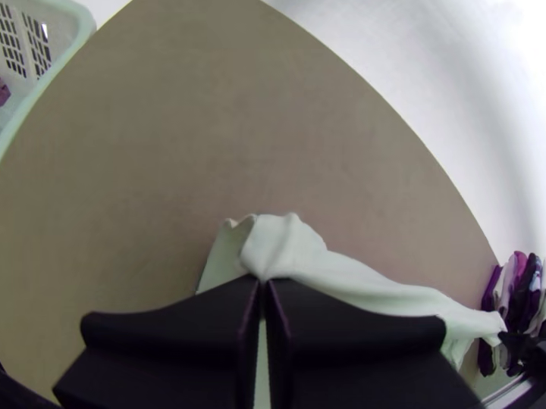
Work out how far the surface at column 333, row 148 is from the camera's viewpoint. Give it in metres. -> 0.261
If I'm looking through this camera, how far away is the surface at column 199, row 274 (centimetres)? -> 19.0
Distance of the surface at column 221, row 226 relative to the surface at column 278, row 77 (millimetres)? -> 156
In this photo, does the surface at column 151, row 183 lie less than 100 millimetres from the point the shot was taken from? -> no
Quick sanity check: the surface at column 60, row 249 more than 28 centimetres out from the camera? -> no
